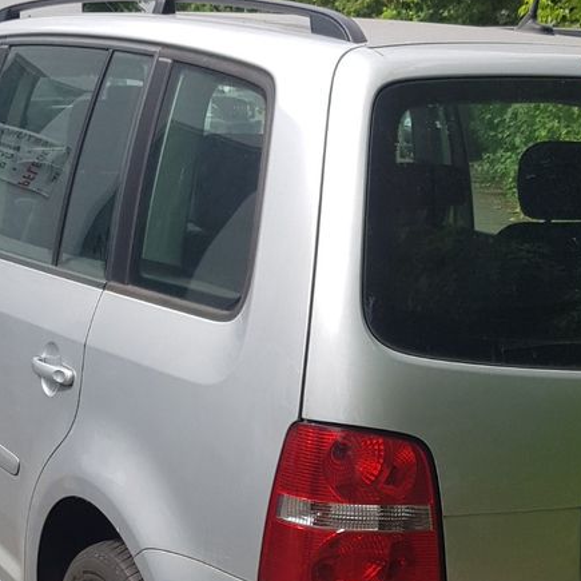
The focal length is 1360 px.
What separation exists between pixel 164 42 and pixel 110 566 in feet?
3.89

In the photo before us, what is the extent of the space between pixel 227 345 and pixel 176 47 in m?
0.85

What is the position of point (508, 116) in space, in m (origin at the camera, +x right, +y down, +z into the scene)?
(0.41, -0.33, 2.61)

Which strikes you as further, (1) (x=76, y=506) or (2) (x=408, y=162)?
(1) (x=76, y=506)

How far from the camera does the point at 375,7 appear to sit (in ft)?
92.4

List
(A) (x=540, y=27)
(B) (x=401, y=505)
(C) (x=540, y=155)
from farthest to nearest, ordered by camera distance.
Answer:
(A) (x=540, y=27) → (C) (x=540, y=155) → (B) (x=401, y=505)

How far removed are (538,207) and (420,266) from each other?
377 millimetres

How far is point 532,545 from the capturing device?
2392 mm

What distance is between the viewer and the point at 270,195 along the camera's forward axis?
2574 mm

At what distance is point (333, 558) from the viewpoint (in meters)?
2.34

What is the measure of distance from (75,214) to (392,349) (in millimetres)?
1224

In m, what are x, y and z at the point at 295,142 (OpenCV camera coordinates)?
(0.01, -0.27, 2.56)

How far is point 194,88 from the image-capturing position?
118 inches

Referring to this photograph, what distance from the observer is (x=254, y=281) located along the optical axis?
8.34ft

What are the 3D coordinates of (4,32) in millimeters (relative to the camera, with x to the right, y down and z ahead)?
(-821, -736, 4075)

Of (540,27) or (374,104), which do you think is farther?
(540,27)

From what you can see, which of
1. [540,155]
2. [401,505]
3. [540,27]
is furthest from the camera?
[540,27]

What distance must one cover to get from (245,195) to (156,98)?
21.1 inches

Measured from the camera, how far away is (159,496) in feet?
8.82

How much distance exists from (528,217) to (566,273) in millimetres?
171

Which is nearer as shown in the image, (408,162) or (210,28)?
(408,162)

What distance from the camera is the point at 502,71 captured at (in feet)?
8.47

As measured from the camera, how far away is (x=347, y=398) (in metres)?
2.32
